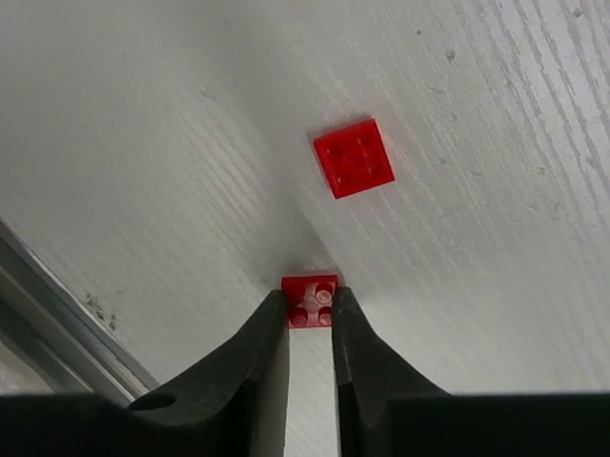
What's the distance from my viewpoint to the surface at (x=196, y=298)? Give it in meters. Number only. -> 0.155
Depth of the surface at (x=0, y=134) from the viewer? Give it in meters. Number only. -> 0.137
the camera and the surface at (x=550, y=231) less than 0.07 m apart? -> No.
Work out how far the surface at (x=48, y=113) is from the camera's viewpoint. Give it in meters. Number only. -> 0.133
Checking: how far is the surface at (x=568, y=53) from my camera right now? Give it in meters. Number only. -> 0.115
